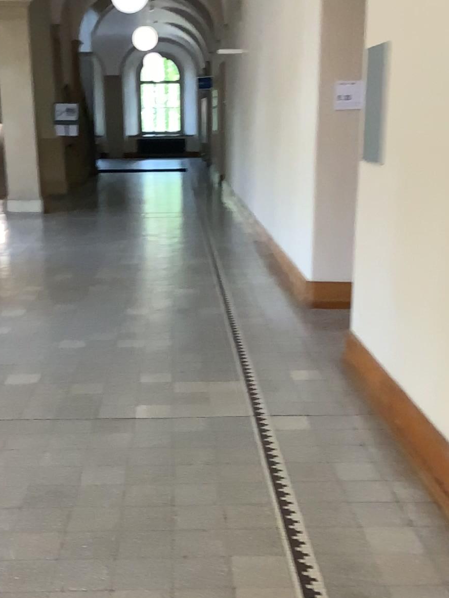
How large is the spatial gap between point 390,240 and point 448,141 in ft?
2.99

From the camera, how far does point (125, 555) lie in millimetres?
2818

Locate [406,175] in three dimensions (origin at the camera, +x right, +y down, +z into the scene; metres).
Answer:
(0.82, -0.56, 3.81)

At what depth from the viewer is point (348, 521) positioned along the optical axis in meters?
3.09

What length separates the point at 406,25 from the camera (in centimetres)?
383

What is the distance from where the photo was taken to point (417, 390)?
11.9 feet

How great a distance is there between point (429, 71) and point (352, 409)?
1747mm

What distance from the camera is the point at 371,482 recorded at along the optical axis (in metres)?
3.44

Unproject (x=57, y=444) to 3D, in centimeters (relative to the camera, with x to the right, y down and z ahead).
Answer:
(-79, 69, 380)

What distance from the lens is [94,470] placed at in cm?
351

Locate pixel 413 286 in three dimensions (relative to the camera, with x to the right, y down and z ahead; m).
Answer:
(0.83, -0.05, 3.65)

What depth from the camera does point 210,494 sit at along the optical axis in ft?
10.8

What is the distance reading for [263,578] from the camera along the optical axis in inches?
105

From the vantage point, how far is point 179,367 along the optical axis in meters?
4.96
